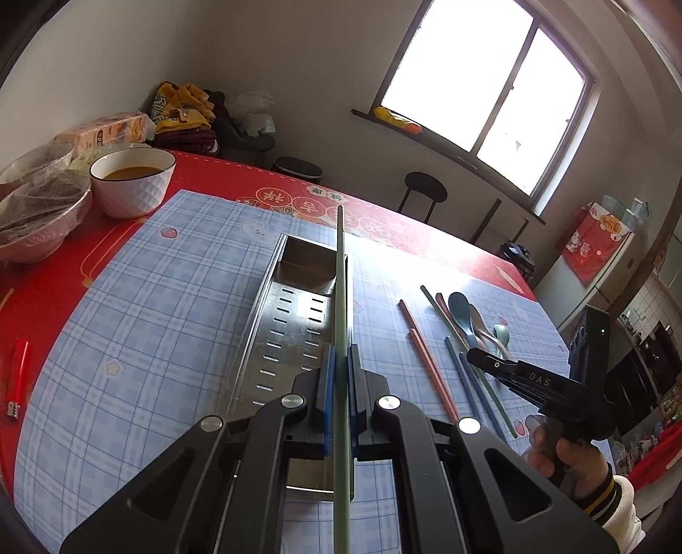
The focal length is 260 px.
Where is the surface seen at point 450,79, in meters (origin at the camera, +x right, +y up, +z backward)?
(0.624, 1.136, -1.036)

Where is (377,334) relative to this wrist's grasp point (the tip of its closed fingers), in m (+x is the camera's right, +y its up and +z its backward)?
(0.047, -0.027, -0.180)

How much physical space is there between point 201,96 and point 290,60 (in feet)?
1.609

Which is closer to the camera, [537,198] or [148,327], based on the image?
[148,327]

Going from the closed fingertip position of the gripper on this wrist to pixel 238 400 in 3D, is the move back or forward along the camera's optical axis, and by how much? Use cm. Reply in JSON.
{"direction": "forward", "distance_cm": 6.0}

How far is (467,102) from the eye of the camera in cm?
112.0

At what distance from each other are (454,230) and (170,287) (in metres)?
1.598

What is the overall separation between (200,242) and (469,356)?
0.356 m

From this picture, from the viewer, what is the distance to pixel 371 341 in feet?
0.976

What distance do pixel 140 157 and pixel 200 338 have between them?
351 millimetres

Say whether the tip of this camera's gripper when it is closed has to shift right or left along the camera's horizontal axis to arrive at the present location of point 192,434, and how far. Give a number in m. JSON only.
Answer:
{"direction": "left", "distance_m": 0.042}

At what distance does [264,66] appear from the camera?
87.5cm

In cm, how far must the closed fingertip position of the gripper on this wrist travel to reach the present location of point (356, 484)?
13.6

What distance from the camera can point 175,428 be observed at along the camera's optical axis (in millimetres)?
149

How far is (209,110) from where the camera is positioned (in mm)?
704

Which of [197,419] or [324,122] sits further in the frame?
[324,122]

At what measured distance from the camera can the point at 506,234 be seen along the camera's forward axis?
154.0 centimetres

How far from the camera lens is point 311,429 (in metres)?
0.071

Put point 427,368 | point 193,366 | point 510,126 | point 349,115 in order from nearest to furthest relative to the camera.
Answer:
point 193,366
point 427,368
point 349,115
point 510,126

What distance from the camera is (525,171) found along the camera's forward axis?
1389mm

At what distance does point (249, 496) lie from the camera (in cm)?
4.2

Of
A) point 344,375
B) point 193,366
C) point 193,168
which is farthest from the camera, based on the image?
point 193,168

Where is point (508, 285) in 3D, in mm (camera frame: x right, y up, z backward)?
(473, -6, -624)

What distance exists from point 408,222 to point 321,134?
787 mm

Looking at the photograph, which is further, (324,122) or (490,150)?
(490,150)

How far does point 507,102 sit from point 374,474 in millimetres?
1870

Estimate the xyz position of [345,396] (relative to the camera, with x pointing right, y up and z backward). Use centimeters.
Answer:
(0.3, -4.7, -10.2)
